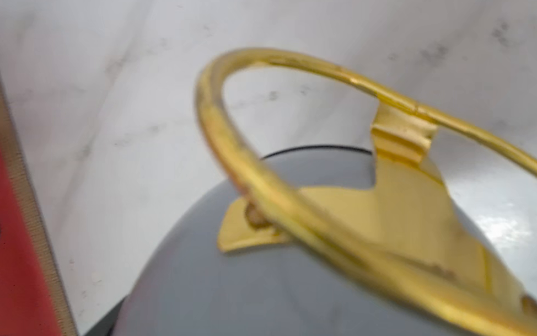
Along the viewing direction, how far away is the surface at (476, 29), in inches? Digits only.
4.8
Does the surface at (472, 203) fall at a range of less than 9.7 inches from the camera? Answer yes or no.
yes
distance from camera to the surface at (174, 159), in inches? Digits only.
8.6
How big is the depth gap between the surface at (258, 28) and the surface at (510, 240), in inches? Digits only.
0.9
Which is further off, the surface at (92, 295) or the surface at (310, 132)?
surface at (92, 295)
